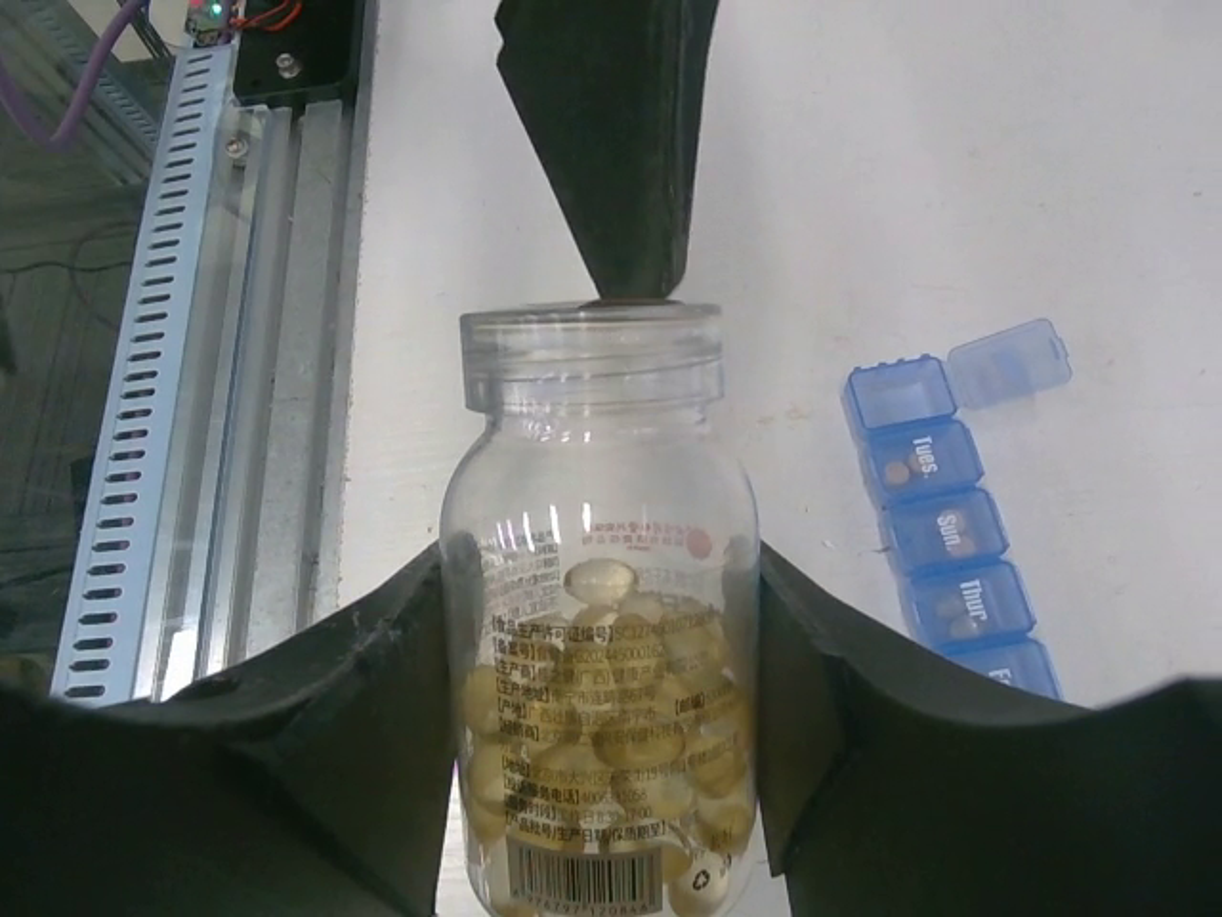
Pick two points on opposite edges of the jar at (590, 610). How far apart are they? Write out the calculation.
Physical size ≈ 4.7 cm
Edge pixels: (447, 610), (757, 610)
Size in the image = 757 - 447 = 310 px
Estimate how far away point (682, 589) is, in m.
0.10
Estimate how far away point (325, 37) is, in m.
0.42
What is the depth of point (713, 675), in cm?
10.5
